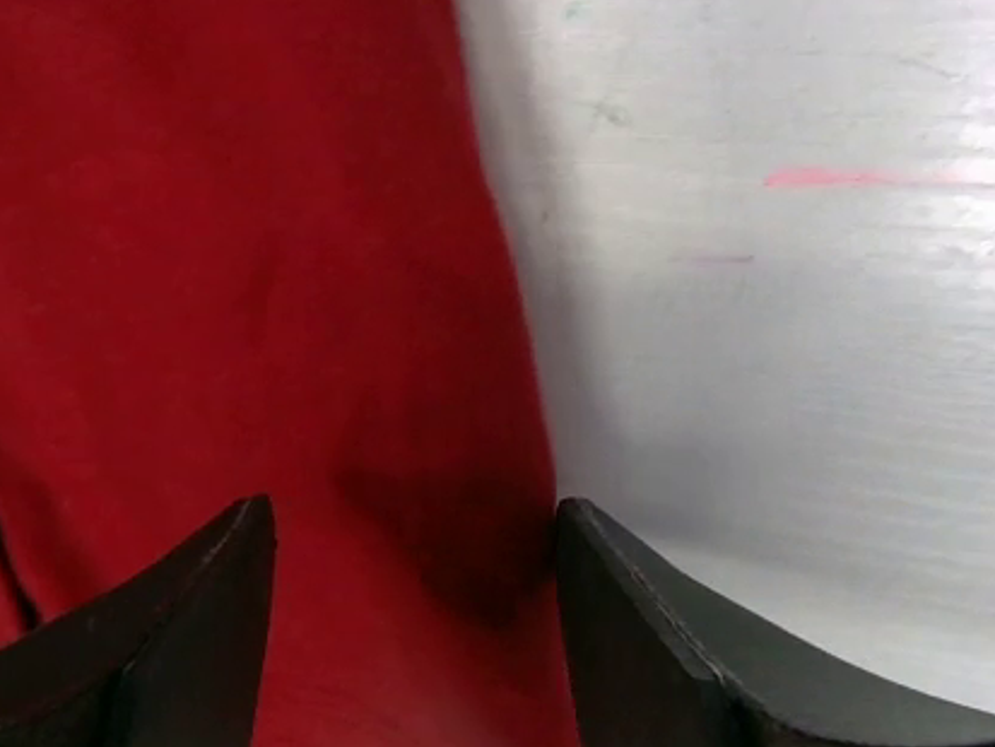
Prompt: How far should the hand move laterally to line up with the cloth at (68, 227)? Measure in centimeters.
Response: Compared with the fingertips, the cloth at (68, 227) sits off to the side by 5.9cm left.

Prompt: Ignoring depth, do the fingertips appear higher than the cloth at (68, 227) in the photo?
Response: No.

